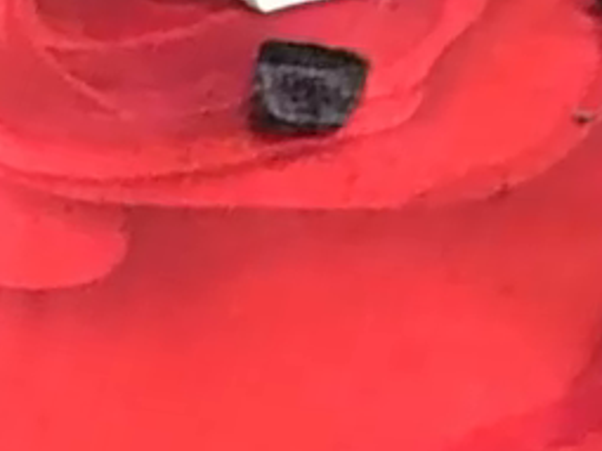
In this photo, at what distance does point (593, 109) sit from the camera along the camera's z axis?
343 mm

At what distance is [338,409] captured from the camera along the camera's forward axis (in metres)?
0.276

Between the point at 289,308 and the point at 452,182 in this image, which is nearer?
the point at 289,308

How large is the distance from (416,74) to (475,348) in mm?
86

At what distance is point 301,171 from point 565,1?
93 mm

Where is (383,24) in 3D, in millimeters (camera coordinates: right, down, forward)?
(20, -48, 369)

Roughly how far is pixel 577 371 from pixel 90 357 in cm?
8.9

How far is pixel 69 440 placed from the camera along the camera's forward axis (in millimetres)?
273

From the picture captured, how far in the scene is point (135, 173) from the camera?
0.327 metres

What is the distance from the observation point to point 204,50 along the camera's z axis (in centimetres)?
36.0

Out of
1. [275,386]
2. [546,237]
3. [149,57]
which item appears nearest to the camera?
[275,386]

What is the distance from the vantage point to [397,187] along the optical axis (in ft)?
1.066

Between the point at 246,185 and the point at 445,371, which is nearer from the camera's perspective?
the point at 445,371

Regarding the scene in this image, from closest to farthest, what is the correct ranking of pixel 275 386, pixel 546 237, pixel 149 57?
pixel 275 386
pixel 546 237
pixel 149 57

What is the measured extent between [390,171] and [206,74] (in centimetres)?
5.3

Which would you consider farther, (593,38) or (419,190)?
(593,38)

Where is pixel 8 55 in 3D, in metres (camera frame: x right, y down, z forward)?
(-0.069, -0.040, 0.356)

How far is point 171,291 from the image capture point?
0.299 m

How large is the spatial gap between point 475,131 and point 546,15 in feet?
0.163

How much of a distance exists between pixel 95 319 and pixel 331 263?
0.048m

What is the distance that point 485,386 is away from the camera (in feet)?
0.930

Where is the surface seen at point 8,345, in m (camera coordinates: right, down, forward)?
(-0.056, 0.023, 0.293)

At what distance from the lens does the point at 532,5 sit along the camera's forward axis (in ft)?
1.236
